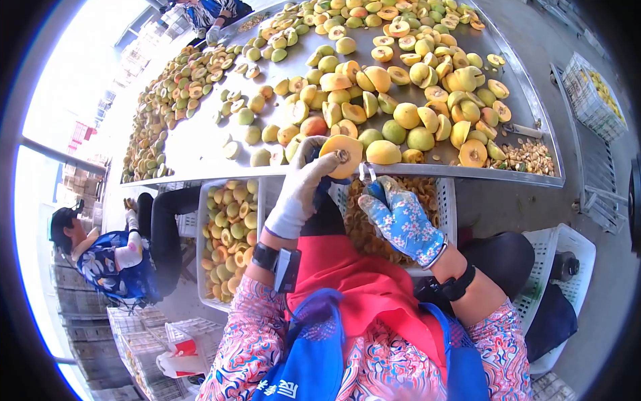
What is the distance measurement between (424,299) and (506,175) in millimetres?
294

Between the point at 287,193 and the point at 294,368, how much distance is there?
24.0cm

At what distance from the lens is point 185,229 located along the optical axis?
880 millimetres

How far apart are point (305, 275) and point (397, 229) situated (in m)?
0.272

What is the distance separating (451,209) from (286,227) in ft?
1.422

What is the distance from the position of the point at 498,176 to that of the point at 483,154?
56mm

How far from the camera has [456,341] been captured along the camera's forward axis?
16.9cm

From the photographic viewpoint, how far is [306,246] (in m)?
0.450

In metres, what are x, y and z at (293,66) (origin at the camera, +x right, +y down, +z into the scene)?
(-0.103, -0.482, 0.626)

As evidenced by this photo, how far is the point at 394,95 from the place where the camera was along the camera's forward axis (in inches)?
18.07

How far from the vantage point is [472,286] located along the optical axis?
0.705 ft

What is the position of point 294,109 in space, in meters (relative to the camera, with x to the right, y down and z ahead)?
(-0.069, -0.235, 0.500)

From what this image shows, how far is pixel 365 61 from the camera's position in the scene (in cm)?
54.0

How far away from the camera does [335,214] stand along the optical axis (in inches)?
20.09

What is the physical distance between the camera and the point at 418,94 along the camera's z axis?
1.493 ft

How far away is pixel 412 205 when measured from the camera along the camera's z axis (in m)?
0.253

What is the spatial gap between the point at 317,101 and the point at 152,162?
0.905 metres

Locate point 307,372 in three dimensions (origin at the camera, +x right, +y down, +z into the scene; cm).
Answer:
(-1.7, 19.1, 17.0)
